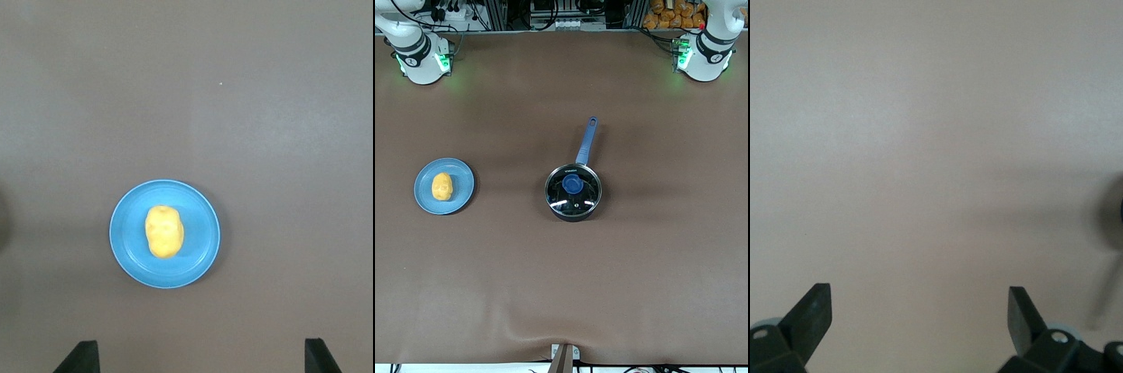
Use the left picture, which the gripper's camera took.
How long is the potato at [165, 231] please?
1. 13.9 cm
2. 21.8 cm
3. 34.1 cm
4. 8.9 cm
4.
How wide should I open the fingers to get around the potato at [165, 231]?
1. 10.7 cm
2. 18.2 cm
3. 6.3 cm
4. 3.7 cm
3.
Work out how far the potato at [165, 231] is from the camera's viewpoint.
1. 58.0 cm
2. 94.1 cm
1.
